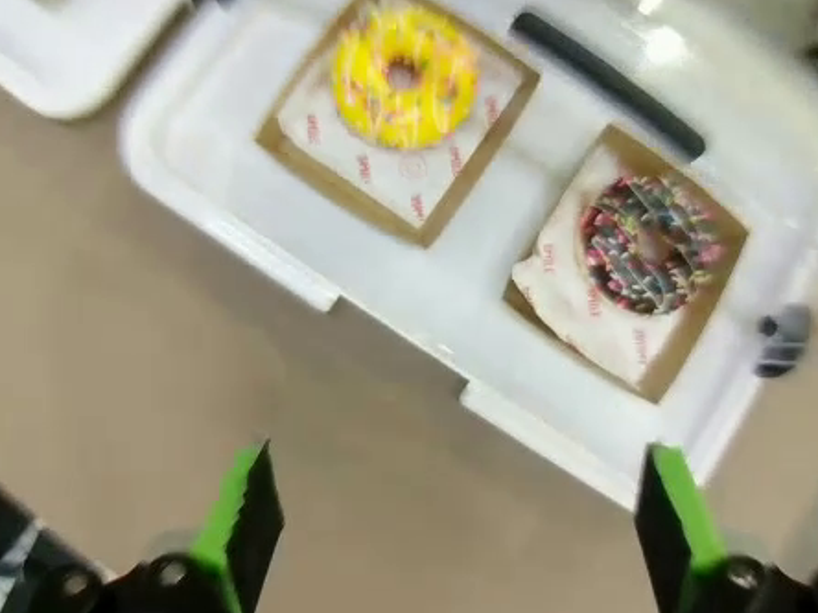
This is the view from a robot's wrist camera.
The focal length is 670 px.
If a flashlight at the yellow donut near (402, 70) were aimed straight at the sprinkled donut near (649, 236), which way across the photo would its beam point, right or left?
right
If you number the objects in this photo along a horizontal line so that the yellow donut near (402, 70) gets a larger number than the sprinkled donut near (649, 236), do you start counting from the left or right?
right
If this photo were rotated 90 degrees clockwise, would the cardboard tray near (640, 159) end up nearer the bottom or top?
bottom
